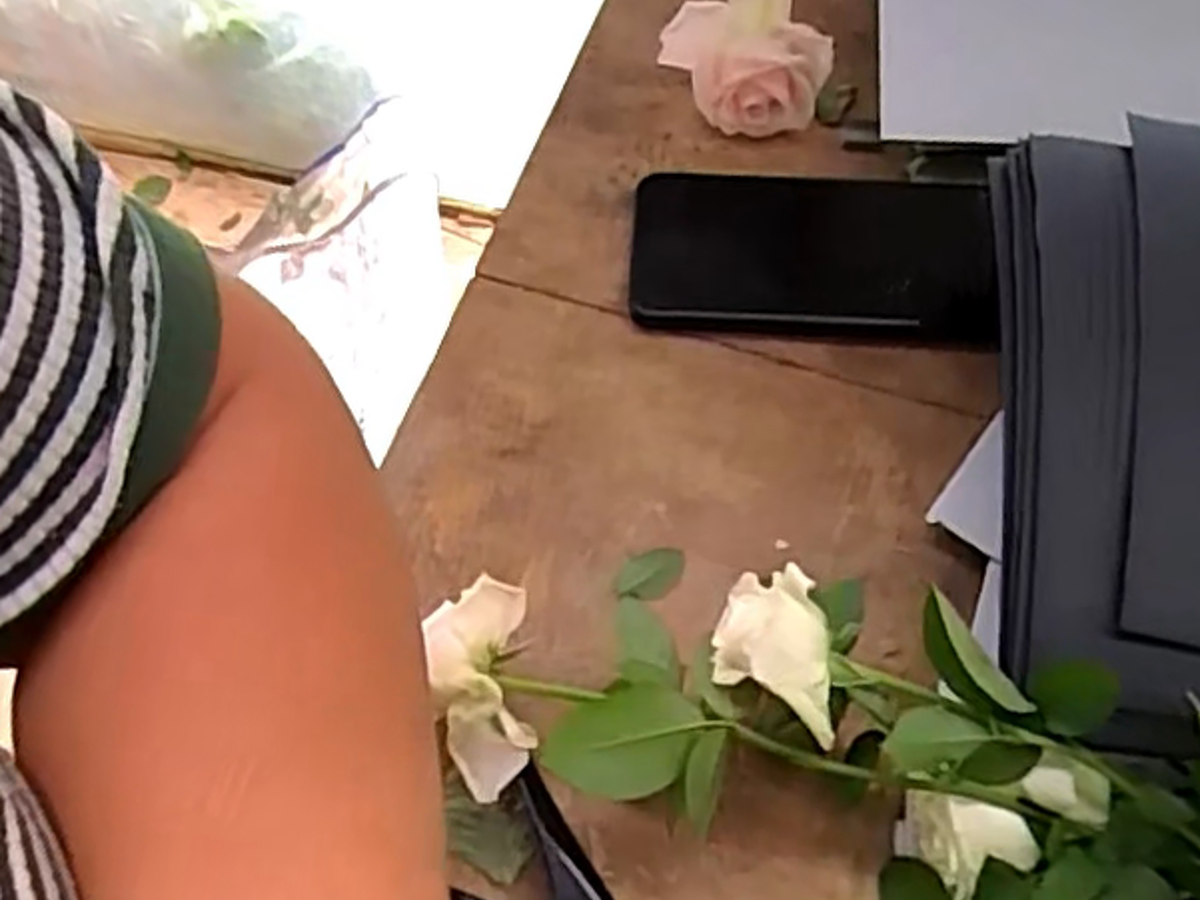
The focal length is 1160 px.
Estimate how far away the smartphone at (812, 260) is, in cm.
47.2
